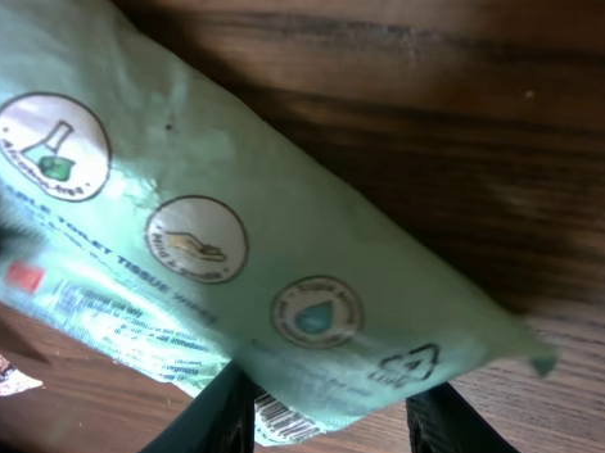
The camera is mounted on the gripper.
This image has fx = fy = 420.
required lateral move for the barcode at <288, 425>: left
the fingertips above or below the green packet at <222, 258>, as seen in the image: below
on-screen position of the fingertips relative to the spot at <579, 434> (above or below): above
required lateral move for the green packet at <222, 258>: left
